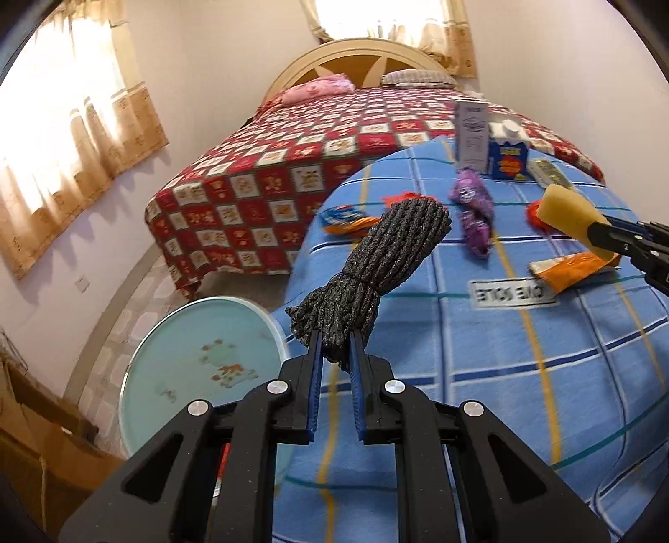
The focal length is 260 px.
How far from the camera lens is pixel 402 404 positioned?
0.067 meters

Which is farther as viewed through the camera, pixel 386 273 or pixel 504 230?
pixel 504 230

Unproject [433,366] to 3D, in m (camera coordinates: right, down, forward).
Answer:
(0.066, 0.062, 0.157)

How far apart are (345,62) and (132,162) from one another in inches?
78.39

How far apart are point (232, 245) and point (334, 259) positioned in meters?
0.732

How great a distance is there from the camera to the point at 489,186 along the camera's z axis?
32.6 centimetres

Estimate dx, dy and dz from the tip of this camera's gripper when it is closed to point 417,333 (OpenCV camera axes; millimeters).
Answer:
(61, 8, 48)

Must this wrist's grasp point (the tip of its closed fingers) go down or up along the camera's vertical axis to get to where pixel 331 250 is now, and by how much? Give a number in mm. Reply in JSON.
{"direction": "up", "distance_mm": 60}

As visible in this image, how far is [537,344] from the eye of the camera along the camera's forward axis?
5.85 inches

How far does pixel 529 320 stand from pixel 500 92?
281.6 centimetres

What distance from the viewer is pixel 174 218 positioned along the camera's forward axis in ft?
2.712

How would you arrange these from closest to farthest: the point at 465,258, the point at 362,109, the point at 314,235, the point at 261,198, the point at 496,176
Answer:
the point at 465,258 → the point at 314,235 → the point at 496,176 → the point at 261,198 → the point at 362,109

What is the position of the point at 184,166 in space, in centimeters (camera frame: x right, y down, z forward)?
(-133.5, -96.2, 186.1)

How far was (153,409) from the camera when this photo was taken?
228mm

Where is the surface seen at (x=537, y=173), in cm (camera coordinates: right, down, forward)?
(35.2, -17.5, 31.8)

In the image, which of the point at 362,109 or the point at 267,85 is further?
the point at 267,85

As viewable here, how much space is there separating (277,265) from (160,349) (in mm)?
669

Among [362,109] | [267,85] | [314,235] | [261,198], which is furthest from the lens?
[267,85]

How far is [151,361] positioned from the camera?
0.820 ft

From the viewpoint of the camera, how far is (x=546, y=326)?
15.8 cm

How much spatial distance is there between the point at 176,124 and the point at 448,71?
8.316 feet

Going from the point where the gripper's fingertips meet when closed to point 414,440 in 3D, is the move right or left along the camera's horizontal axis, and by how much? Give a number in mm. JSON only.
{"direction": "right", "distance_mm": 20}

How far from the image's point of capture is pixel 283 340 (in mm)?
214

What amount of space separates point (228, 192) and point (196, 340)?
0.563 m

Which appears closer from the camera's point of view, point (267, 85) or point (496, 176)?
point (496, 176)

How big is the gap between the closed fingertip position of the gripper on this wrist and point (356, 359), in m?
0.037

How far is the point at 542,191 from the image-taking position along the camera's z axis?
0.297 meters
